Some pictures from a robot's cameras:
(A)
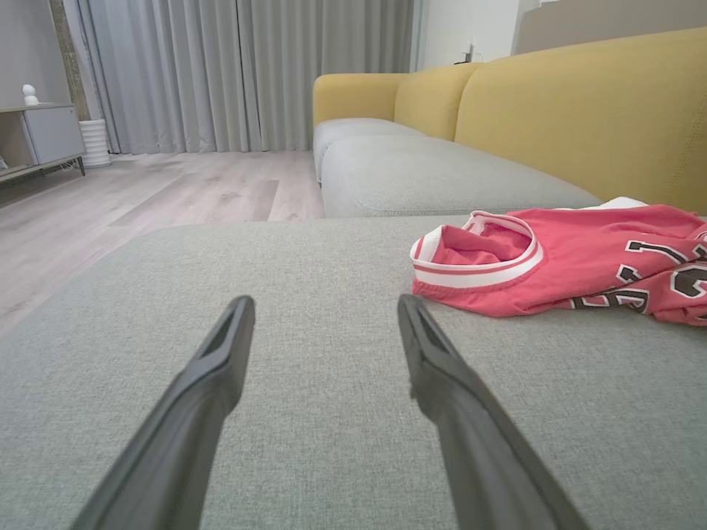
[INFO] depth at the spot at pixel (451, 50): 99.3 inches
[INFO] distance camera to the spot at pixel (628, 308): 11.6 inches
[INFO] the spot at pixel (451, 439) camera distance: 2.9 inches
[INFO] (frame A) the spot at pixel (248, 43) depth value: 128.9 inches
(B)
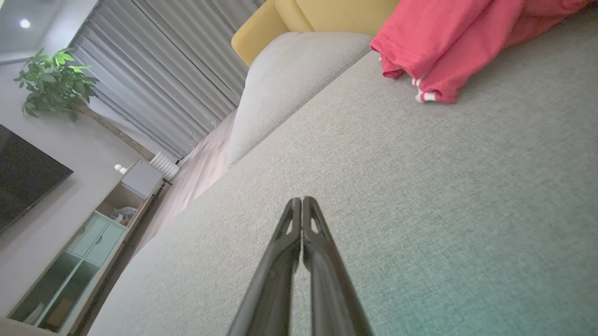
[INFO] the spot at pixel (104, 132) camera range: 117.4 inches
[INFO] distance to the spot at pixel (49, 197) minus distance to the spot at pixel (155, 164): -42.3 inches
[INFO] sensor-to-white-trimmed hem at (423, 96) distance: 7.6 inches
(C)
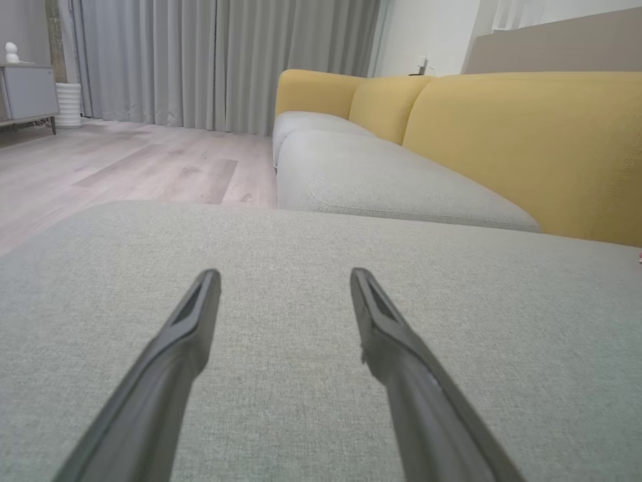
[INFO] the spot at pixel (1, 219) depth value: 40.8 inches
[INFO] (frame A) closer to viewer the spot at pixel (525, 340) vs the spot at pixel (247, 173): the spot at pixel (525, 340)
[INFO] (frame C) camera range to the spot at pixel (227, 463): 6.0 inches
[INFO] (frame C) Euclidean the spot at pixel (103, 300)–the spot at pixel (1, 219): 50.4 inches
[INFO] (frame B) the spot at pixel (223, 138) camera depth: 107.8 inches
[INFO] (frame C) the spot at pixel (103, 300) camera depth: 9.2 inches
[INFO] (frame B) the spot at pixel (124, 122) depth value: 134.6 inches
